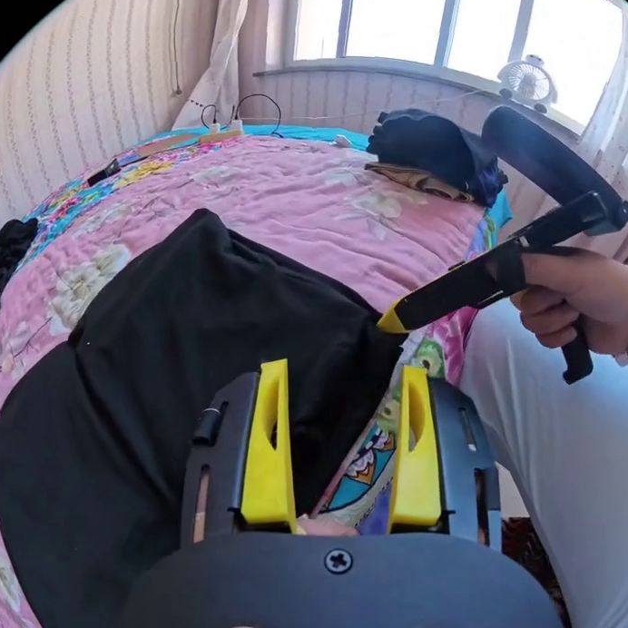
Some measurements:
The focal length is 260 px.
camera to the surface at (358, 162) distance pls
0.596 metres

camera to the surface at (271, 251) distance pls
0.305 metres

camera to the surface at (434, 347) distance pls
0.260 metres

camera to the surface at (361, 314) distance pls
0.224 metres

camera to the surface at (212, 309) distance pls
0.251 metres

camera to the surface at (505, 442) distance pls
0.199 metres

